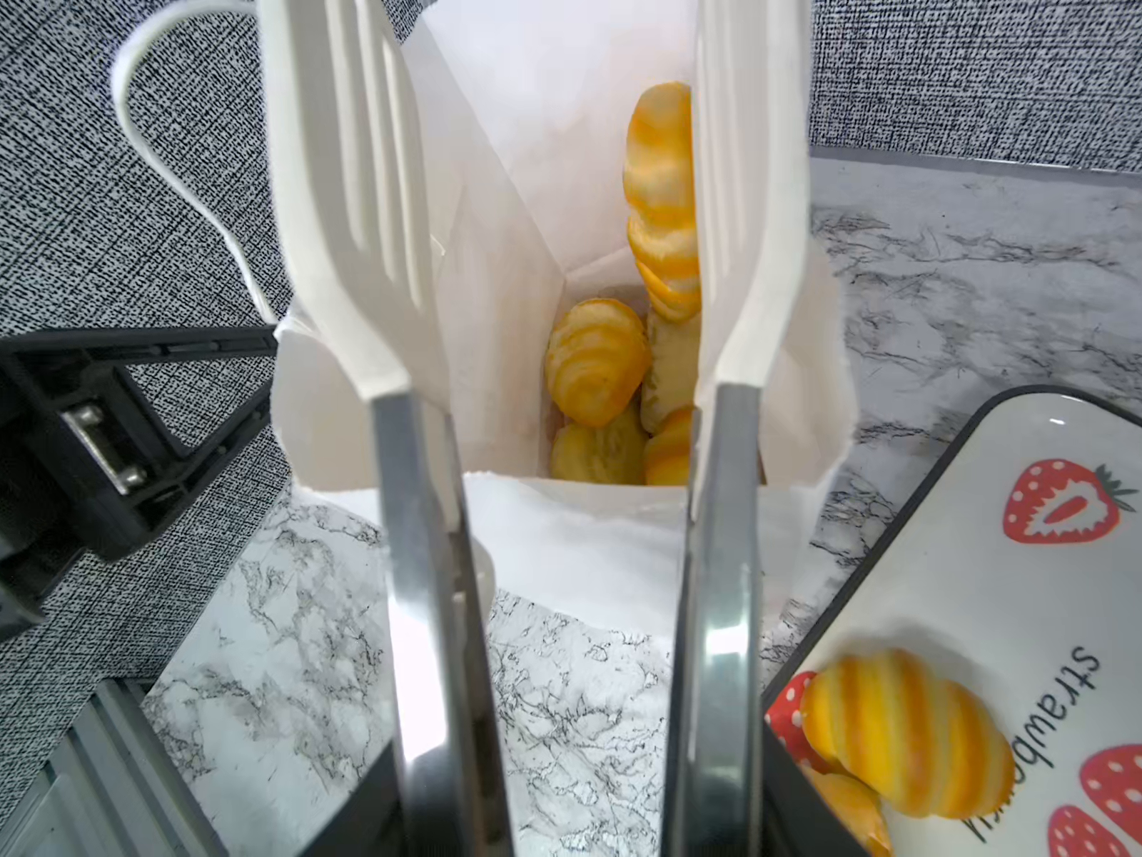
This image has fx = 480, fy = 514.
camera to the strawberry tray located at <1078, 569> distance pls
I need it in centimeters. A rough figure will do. 27 centimeters.
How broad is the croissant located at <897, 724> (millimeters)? 62 millimeters.
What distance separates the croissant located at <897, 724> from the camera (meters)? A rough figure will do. 0.23 meters.
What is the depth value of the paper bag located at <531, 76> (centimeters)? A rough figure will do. 23 centimeters.
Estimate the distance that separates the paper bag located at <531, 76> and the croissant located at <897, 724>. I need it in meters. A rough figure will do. 0.34 meters.
